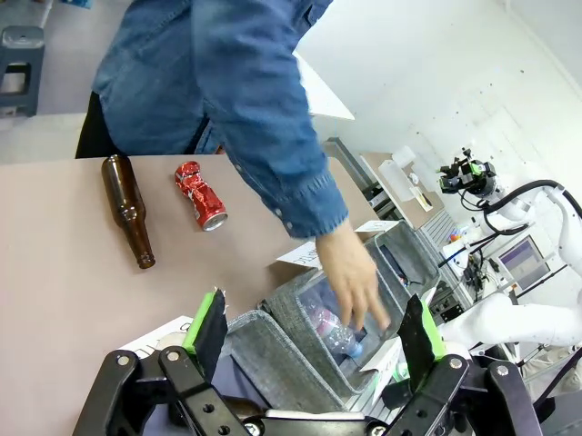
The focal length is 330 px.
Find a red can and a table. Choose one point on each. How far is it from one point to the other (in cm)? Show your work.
Red can: at (201, 193), depth ≈ 58.7 cm
Table: at (63, 272), depth ≈ 37.3 cm
Gap across the image ≈ 19.1 cm
Depth gap = 58.7 - 37.3 = 21.4 cm
Total distance = √(gap across the image² + depth gap²) = √(19.1² + 21.4²) = 28.7 cm
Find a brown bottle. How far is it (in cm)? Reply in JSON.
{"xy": [127, 213], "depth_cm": 45.5}
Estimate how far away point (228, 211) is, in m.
0.670
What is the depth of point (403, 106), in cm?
341.8
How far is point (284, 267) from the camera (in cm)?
67.9
